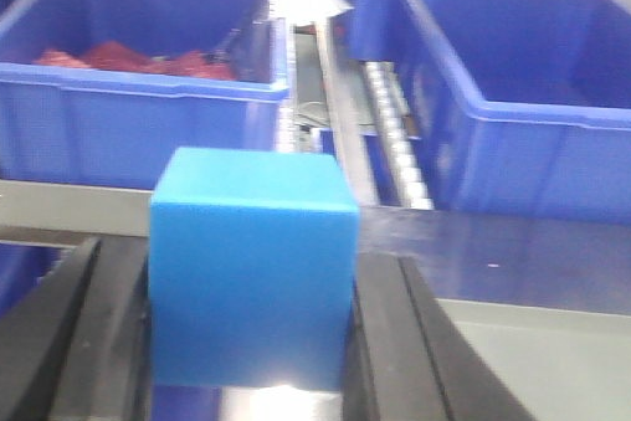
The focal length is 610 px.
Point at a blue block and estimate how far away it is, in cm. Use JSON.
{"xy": [252, 263], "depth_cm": 10.2}
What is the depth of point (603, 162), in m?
0.67
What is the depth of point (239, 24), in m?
1.07
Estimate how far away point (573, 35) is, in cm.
103.3
